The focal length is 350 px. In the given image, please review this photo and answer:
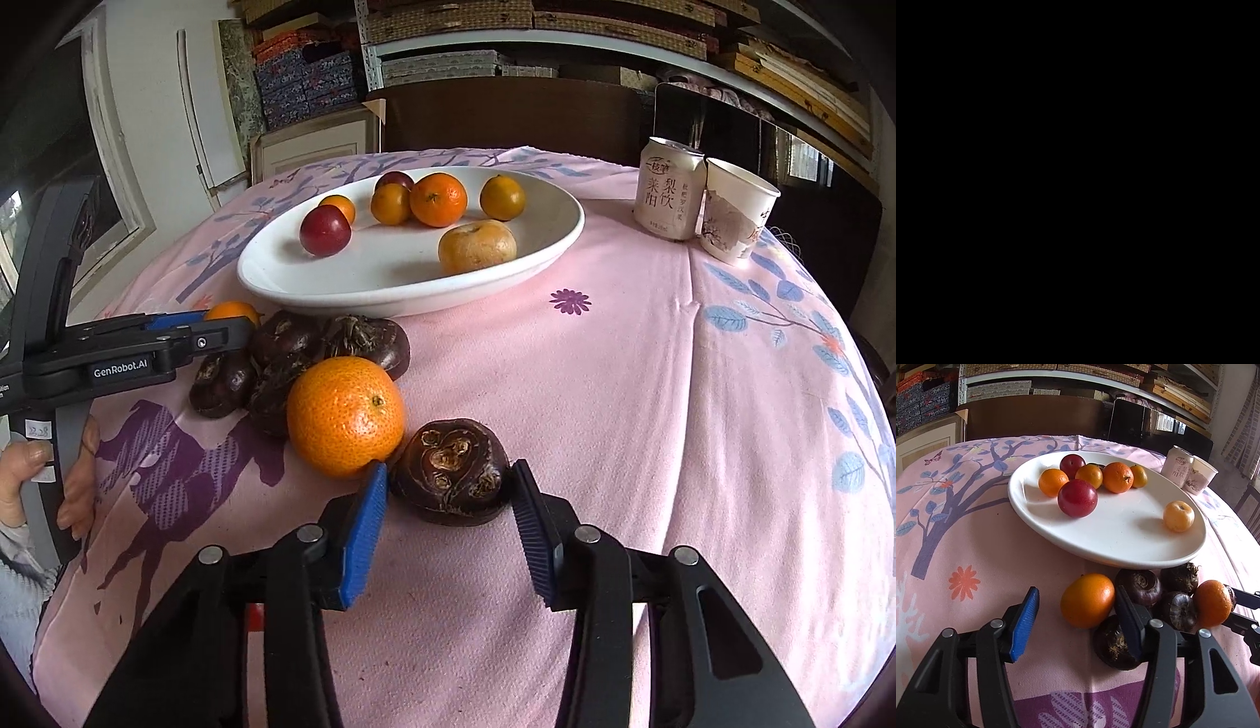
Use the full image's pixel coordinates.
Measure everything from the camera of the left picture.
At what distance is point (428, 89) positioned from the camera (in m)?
0.812

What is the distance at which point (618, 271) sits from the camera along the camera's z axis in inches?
8.44

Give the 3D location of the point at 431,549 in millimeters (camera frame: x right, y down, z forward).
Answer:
(-7, 61, 115)

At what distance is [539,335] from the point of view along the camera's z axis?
179 millimetres

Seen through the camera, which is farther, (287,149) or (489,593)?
(287,149)

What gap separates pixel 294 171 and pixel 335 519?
2.177ft

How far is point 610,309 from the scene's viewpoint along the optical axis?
0.617ft

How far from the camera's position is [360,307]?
0.491ft

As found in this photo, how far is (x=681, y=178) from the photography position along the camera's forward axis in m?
0.201

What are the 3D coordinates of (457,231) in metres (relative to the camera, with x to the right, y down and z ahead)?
(0.004, -0.082, 0.175)

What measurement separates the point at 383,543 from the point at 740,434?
0.169m

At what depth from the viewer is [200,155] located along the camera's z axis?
34.28 inches

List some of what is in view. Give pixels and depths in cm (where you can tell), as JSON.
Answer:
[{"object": "drink can", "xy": [669, 190], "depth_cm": 21.6}, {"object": "white plate", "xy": [393, 305], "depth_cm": 15.2}, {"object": "paper cup", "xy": [733, 225]}, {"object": "lone water chestnut", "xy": [452, 474]}]

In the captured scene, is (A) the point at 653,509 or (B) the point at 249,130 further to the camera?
(B) the point at 249,130

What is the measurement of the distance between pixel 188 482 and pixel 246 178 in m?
1.587

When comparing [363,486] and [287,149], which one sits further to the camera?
[287,149]

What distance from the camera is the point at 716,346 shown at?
0.158 meters

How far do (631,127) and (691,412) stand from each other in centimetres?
102.4
